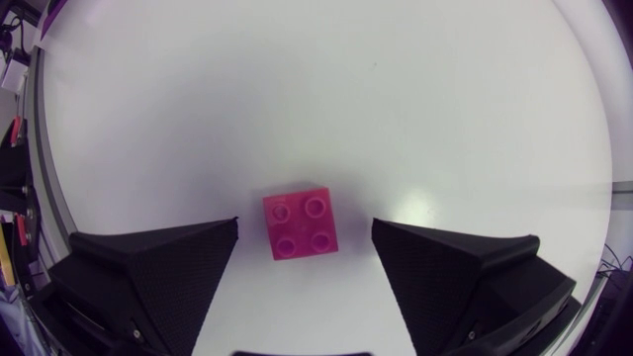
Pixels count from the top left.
<question>Less than 4 inches from the camera: is that where the spot at [458, 170] is? Reply YES or NO.</question>
<answer>NO</answer>
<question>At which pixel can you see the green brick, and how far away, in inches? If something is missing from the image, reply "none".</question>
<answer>none</answer>
<question>From where the camera stands, is the brick or the spot at [436, 295] closer? If something is missing from the image, reply "none".</question>
<answer>spot at [436, 295]</answer>
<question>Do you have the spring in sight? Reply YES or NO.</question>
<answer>NO</answer>
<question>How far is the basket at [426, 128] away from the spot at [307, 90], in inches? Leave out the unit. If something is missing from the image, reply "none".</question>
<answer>none</answer>
